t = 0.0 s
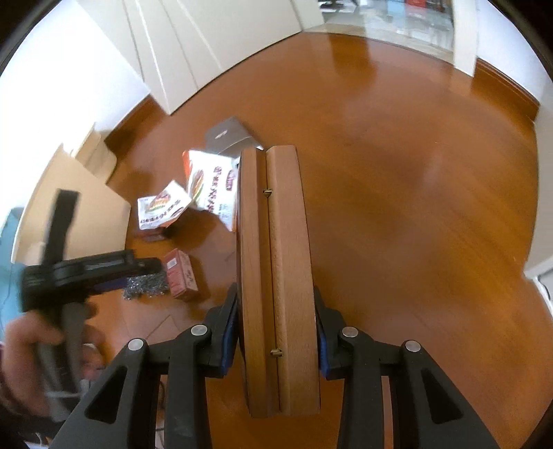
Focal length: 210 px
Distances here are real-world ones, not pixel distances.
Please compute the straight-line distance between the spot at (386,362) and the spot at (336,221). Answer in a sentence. The spot at (336,221) lies at a distance from the spot at (386,362) of about 0.208 m.
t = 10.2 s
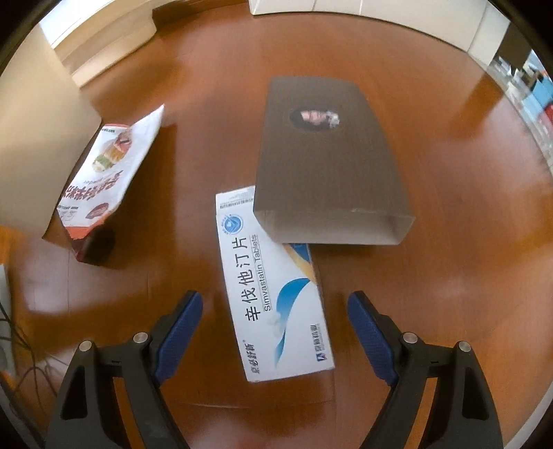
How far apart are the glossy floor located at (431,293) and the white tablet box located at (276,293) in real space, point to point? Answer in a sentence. The straight-line distance between the glossy floor located at (431,293) and the white tablet box located at (276,293) is 0.103 m.
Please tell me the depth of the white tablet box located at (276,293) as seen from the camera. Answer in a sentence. Seen from the camera, the white tablet box located at (276,293) lies at a depth of 0.116 m.
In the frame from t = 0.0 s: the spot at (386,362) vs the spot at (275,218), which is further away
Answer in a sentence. For the spot at (386,362) versus the spot at (275,218), the deeper object is the spot at (275,218).
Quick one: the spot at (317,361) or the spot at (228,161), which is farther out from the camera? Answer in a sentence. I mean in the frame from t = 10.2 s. Of the two, the spot at (228,161) and the spot at (317,361), the farther is the spot at (228,161).
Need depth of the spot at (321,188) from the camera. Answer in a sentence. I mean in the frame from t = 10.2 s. The range from the camera to the spot at (321,188) is 0.094 m.
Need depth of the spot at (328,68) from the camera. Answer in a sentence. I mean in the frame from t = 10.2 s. The picture puts the spot at (328,68) at a depth of 0.168 m.
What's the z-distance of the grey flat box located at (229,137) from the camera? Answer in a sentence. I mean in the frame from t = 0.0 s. The depth of the grey flat box located at (229,137) is 0.326 m.
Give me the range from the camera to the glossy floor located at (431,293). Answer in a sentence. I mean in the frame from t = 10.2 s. The distance from the camera to the glossy floor located at (431,293) is 0.110 m.
